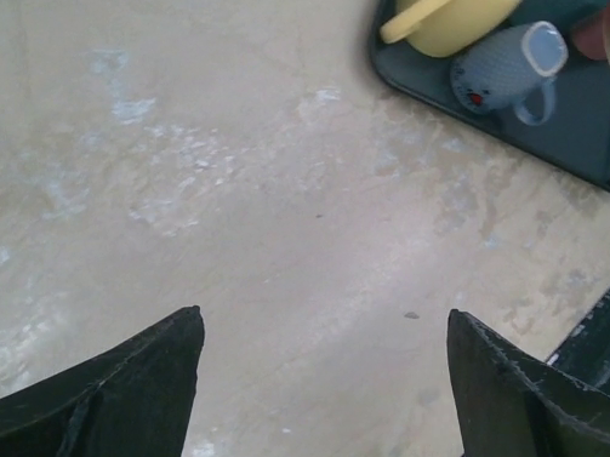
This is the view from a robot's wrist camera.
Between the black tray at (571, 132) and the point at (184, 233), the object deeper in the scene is the black tray at (571, 132).
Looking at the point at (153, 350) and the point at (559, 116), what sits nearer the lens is the point at (153, 350).
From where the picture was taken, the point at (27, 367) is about 15 inches away.
